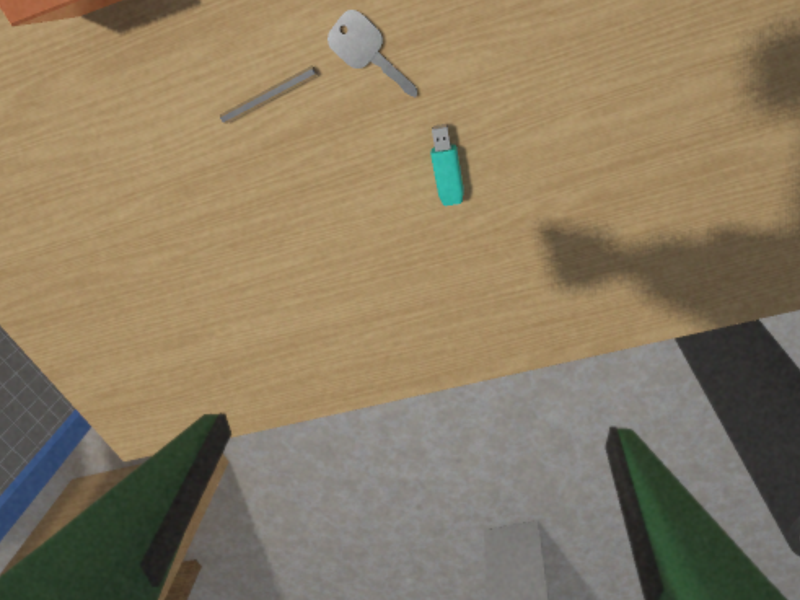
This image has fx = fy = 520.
(1) left/right distance from the fingertips to the key at <364, 48>
Solution: 4.2 cm left
(2) left/right distance from the fingertips to the driver bit at <269, 95>
Solution: 9.1 cm left
(3) left/right distance from the fingertips to point <784, 33>
Solution: 16.0 cm right
(4) left/right distance from the fingertips to point <329, 263>
Solution: 7.2 cm left
(5) left/right distance from the fingertips to point <649, 263>
Solution: 12.0 cm right
(6) How far is the plug at <447, 167> from the end of the gripper fingers?
Solution: approx. 18.0 cm
(7) The key at <364, 48>: how far in front of the fingers, along the direction the hand points?
Solution: approx. 19.1 cm
(8) Approach-axis distance from fingertips to the driver bit at <269, 95>, please.
Solution: approx. 18.8 cm
